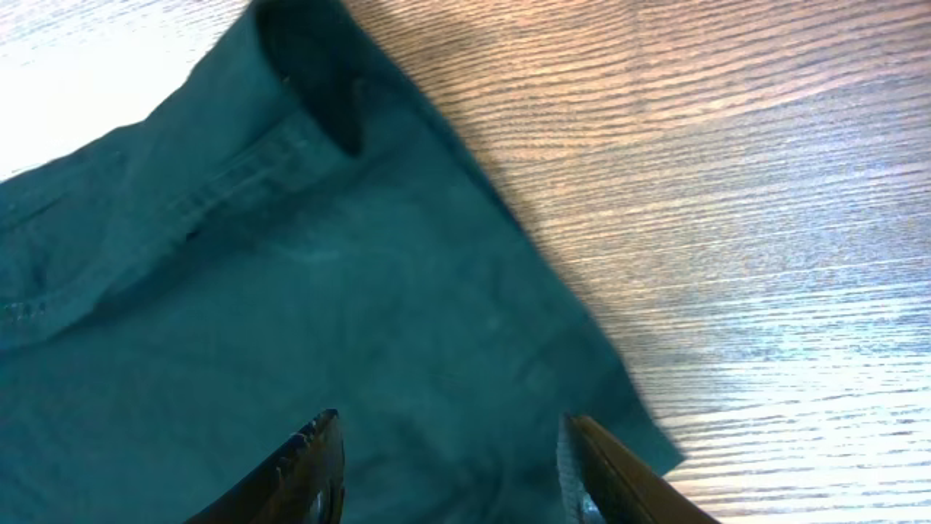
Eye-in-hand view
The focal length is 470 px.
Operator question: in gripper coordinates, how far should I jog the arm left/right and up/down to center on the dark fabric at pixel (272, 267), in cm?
8.9 centimetres left, 2.3 centimetres down
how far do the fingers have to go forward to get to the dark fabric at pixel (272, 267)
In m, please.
roughly 0.127 metres
